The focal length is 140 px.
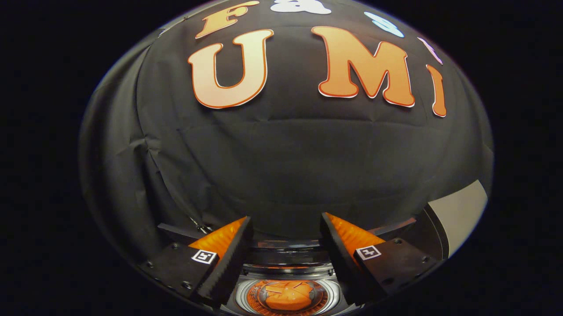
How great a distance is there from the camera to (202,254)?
0.06m

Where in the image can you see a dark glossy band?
(286,256)

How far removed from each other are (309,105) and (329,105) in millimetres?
61

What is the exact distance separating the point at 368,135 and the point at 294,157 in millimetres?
277

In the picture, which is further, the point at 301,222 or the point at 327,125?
the point at 301,222

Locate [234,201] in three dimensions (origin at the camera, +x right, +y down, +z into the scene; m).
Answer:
(-0.253, 0.216, 0.663)

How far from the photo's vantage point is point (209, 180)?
0.62 meters

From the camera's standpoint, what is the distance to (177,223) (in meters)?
0.59

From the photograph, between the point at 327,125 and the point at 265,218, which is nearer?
the point at 327,125

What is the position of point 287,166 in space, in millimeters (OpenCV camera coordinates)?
(8, 10, 520)

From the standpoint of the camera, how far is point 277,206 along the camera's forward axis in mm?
640

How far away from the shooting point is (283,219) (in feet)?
2.26

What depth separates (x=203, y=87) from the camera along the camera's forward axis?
38.2 centimetres

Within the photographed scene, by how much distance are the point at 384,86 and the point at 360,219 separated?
0.73 meters

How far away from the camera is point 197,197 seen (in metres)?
0.66

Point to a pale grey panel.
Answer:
(460, 215)

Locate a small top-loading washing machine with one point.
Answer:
(241,295)

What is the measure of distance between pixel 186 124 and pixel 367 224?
43.18 inches

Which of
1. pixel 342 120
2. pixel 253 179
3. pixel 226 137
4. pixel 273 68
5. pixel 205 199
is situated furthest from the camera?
pixel 205 199

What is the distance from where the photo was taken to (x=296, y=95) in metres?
0.39
